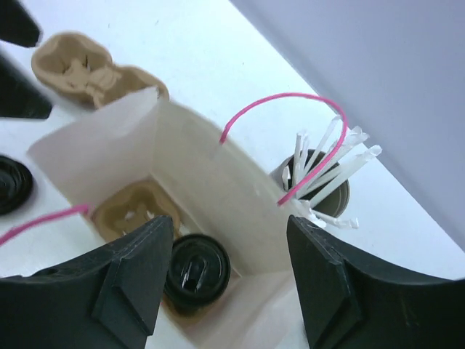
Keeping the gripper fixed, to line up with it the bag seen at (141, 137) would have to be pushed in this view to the right.
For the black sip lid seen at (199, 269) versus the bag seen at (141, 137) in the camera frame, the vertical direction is down.
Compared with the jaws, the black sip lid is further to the left in the image.
